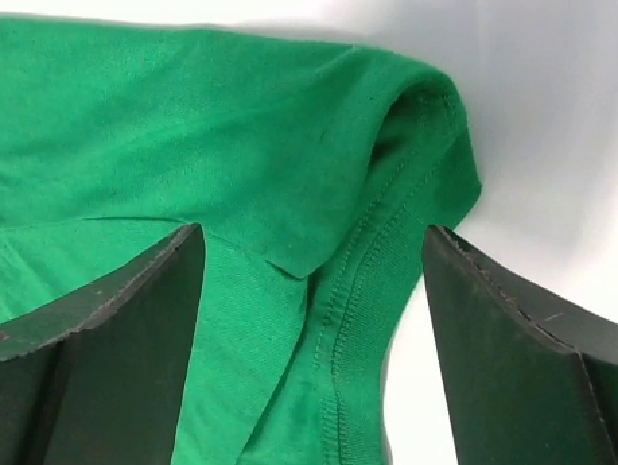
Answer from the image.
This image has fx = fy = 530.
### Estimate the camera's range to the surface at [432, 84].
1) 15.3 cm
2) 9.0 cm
1) 15.3 cm

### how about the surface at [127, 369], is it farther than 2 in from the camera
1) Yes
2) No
1) Yes

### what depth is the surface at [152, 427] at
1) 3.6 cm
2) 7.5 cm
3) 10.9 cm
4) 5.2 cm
3) 10.9 cm

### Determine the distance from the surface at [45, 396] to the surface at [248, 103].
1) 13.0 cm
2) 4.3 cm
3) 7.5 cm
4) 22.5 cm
1) 13.0 cm

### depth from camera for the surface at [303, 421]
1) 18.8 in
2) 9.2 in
2) 9.2 in

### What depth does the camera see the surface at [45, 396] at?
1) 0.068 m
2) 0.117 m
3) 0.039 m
1) 0.068 m

